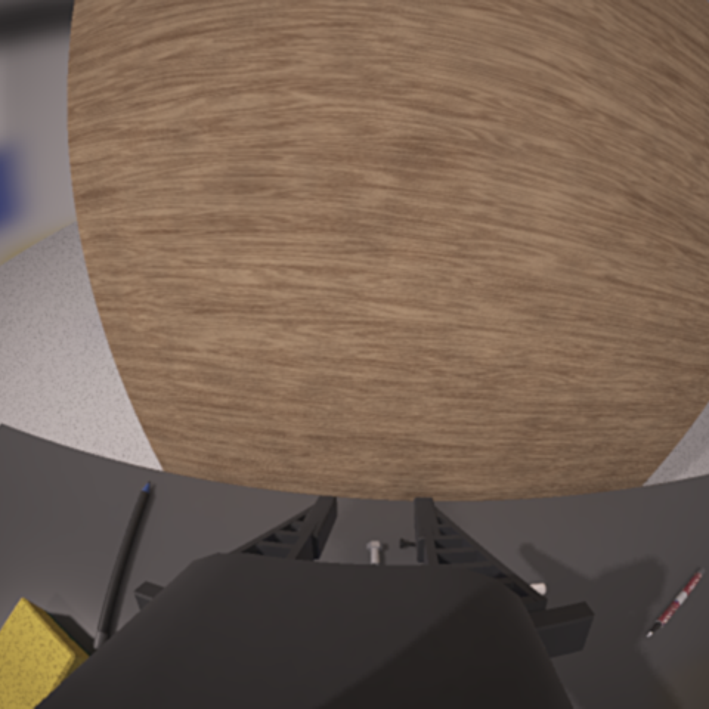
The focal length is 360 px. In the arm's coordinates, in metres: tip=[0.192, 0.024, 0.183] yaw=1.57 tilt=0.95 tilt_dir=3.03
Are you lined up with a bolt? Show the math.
Bolt: at (374, 551)
Where the gripper would land if it went straight down: (357, 593)
Offset right in the picture ~ 0.009 m
Offset up in the picture ~ 0.030 m
Picture right, in the arm's axes = (cos(yaw), sin(yaw)) = (cos(1.57), sin(1.57)) = (0.001, 1.000)
Picture up, in the arm's axes = (-sin(yaw), cos(yaw)) = (-1.000, 0.001)
Move = offset right * picture right + offset up * picture up = 0.009 * (0.001, 1.000) + 0.030 * (-1.000, 0.001) = (-0.030, 0.009) m
Goal = tip + move = (0.192, 0.024) + (-0.030, 0.009) = (0.162, 0.033) m
Distance to move = sqrt((-0.030)**2 + 0.009**2) = 0.031 m
Lined up (within 0.02 m)? 0.031 >= 0.02, so no
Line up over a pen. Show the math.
Pen: at (120, 569)
Where the gripper would land if it went straight down: (357, 593)
Offset right in the picture ~ -0.162 m
Offset up in the picture ~ -0.024 m, after correcting for the viewing angle (in raw pixels, the point is above the landing spot)
Picture right, in the arm's axes = (cos(yaw), sin(yaw)) = (cos(1.57), sin(1.57)) = (0.001, 1.000)
Picture up, in the arm's axes = (-sin(yaw), cos(yaw)) = (-1.000, 0.001)
Move = offset right * picture right + offset up * picture up = -0.162 * (0.001, 1.000) + (-0.024) * (-1.000, 0.001) = (0.024, -0.162) m
Goal = tip + move = (0.192, 0.024) + (0.024, -0.162) = (0.216, -0.138) m
Distance to move = sqrt(0.024**2 + (-0.162)**2) = 0.164 m
Lined up already (within 0.02 m)? 0.164 >= 0.02, so no
